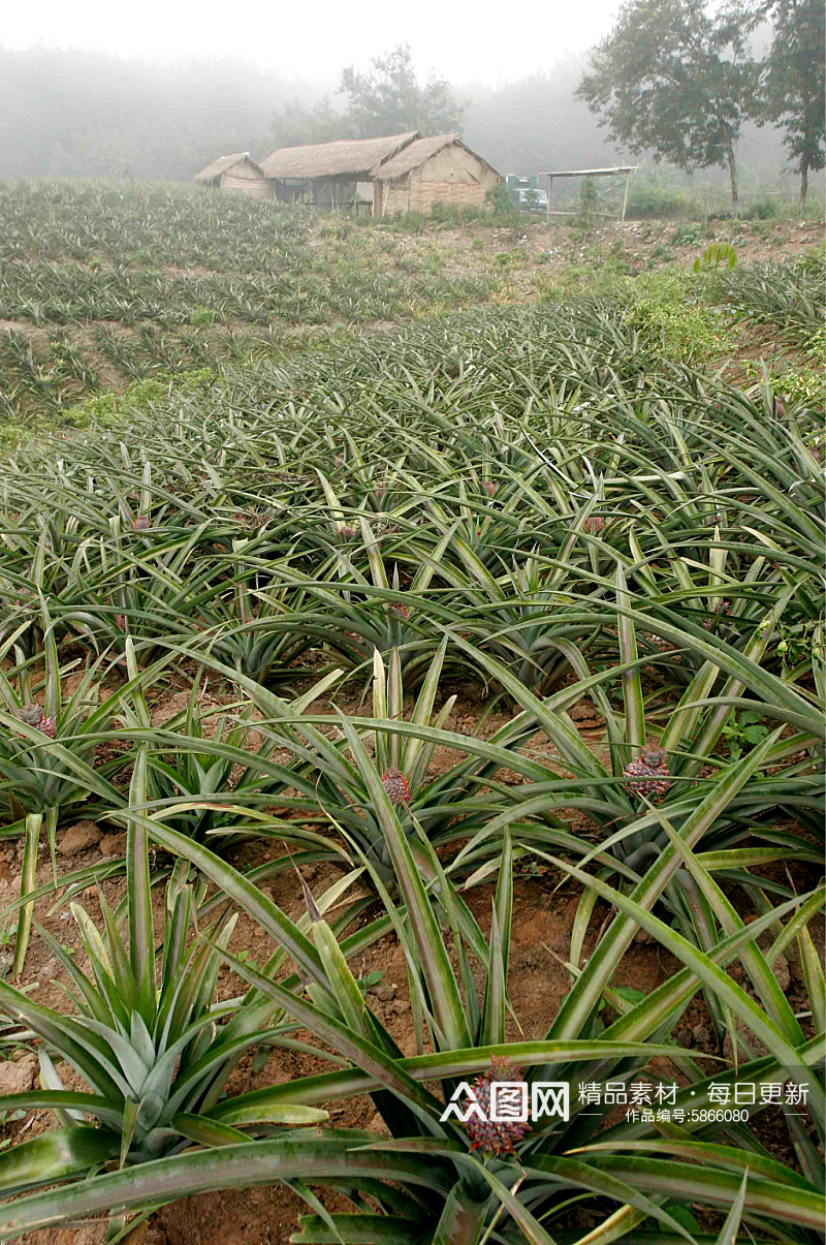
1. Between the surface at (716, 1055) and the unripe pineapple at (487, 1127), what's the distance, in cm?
Close to 43.2 cm.
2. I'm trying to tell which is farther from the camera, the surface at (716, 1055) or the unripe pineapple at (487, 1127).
That's the surface at (716, 1055).
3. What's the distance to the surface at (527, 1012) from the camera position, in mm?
Approximately 1263 mm.
